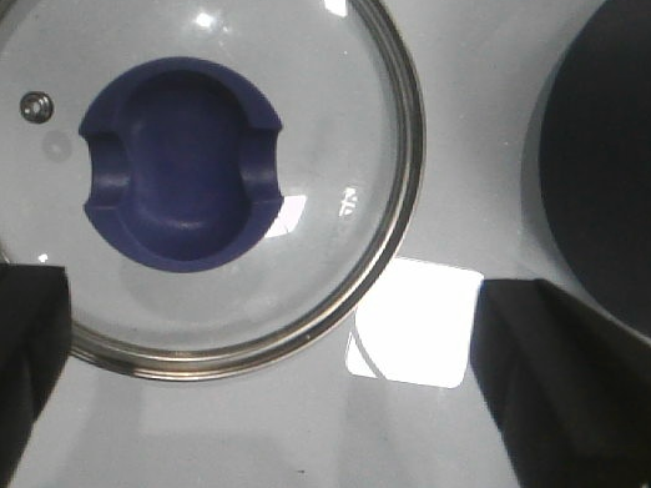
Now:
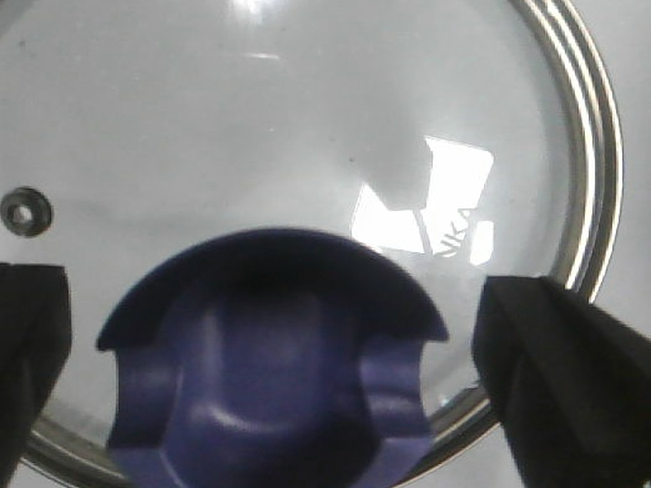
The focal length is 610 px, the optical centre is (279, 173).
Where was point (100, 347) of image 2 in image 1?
[80, 133]
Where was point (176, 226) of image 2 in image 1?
hidden
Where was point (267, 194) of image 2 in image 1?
hidden
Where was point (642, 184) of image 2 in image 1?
[451, 111]
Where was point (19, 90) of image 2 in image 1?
[33, 47]
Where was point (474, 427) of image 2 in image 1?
[357, 298]
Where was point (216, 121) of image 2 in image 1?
hidden
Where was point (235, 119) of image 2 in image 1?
hidden
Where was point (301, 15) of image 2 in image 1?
out of view
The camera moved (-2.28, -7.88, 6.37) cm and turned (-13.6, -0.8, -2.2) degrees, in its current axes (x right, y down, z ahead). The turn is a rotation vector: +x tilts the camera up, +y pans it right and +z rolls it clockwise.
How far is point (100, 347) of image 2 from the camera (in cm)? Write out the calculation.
Match in image 1: (80, 133)
Lens distortion: small
With the camera's turn undone = (80, 133) rotated by (13.6, 0.8, 2.2) degrees = (85, -25)
Disparity in y = -25 - 347 = -372 px
Pixels from centre = -25 - 173 = -198 px
Depth = (focal length * move down - pixels from centre * move ahead) / disparity = (610 * (-7.88) - (-198) * 6.37) / (-372) = (-4806.8 - (-1261.26)) / (-372) = -3545.54 / (-372) = 9.5 cm
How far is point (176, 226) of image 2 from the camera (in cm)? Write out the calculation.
Match in image 1: hidden, so can't triangulate
Depth by eye: about 15.3 cm
